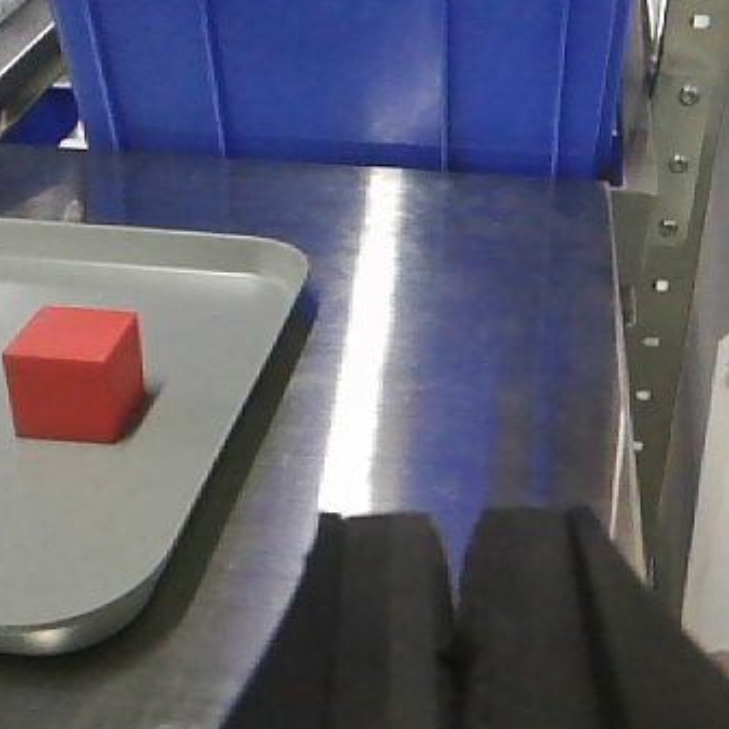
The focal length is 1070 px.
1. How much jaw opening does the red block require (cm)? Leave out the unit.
4.8
